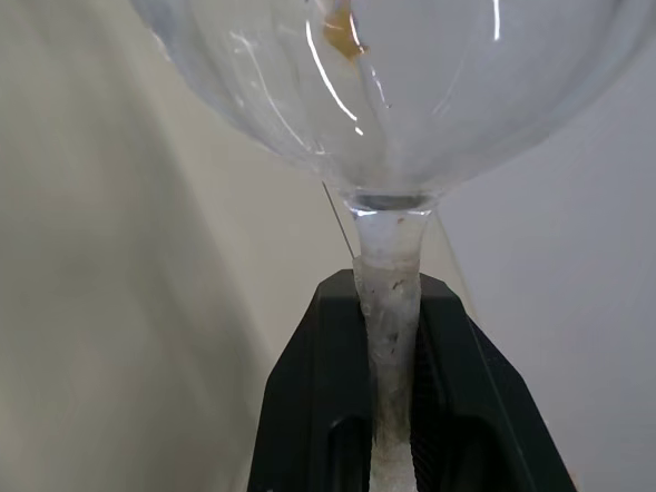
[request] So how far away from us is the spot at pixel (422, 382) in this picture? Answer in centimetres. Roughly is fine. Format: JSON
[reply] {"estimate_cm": 7}
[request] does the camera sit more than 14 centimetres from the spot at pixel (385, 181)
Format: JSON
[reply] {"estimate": false}
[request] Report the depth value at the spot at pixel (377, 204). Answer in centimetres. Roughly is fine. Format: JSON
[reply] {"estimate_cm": 6}
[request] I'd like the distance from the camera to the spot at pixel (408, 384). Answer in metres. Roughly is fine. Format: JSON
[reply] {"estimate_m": 0.07}
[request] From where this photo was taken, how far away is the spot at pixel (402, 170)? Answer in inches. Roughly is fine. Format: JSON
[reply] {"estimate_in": 3}
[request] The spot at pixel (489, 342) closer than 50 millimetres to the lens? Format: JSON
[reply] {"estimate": false}
